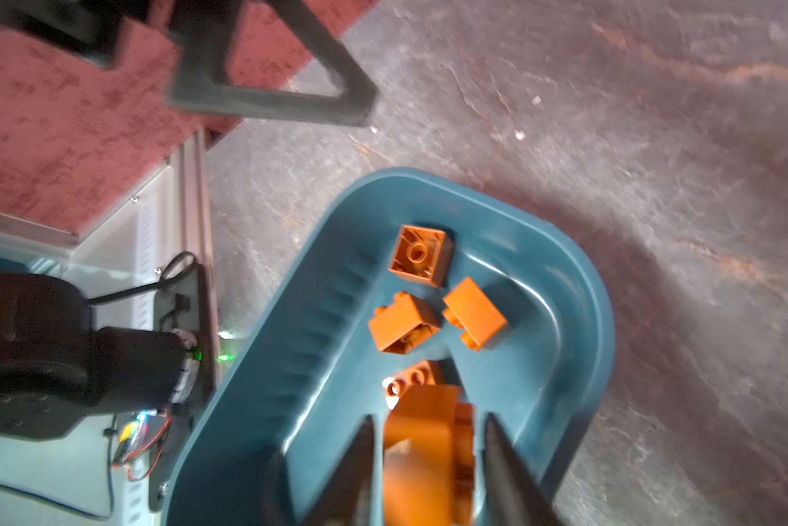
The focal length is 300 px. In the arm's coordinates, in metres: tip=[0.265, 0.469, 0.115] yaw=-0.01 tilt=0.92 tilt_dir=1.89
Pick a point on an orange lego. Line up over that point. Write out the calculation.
Orange lego: pixel (472, 314)
Going straight down, the gripper lands at: (420, 432)
Error right in the image ≈ 0.005 m
Error up in the image ≈ 0.047 m
Image right, in the arm's axes = (cos(yaw), sin(yaw)) = (cos(-0.01), sin(-0.01)) = (1.000, -0.010)
Image up, in the arm's axes = (-sin(yaw), cos(yaw)) = (0.010, 1.000)
Move = error right * image right + error up * image up = 0.005 * (1.000, -0.010) + 0.047 * (0.010, 1.000) = (0.005, 0.047) m
New position = tip + move = (0.265, 0.469) + (0.005, 0.047) = (0.270, 0.516) m
Length of the move = sqrt(0.005^2 + 0.047^2) = 0.047 m
Lined up before moving (within 0.02 m)? 0.047 >= 0.02, so no
